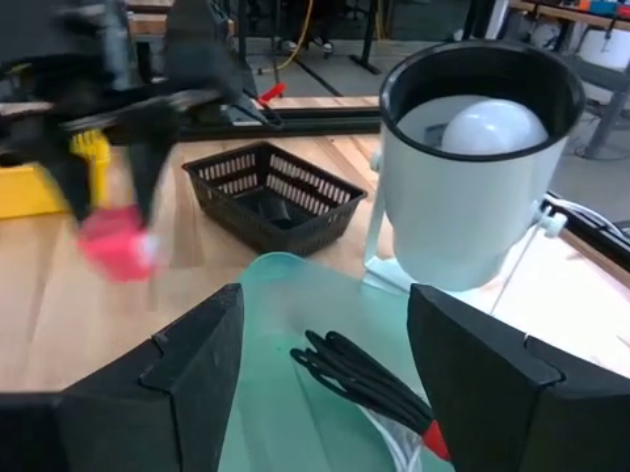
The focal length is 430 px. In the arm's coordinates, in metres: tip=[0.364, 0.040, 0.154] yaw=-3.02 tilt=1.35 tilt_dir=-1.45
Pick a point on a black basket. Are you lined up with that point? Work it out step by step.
Black basket: pixel (272, 196)
Going straight down, the gripper lands: below the image
Error right in the image ≈ -0.030 m
Error up in the image ≈ 0.346 m
Image right, in the arm's axes = (cos(yaw), sin(yaw)) = (cos(-3.02), sin(-3.02)) = (-0.993, -0.121)
Image up, in the arm's axes = (-sin(yaw), cos(yaw)) = (0.121, -0.993)
Move = error right · image right + error up · image up = -0.030 · (-0.993, -0.121) + 0.346 · (0.121, -0.993) = (0.072, -0.340) m
Goal = tip + move = (0.364, 0.040) + (0.072, -0.340) = (0.436, -0.300) m
Length of the move = √(0.072² + (-0.340)²) = 0.348 m
Lined up (within 0.02 m)? 0.348 ≥ 0.02, so no
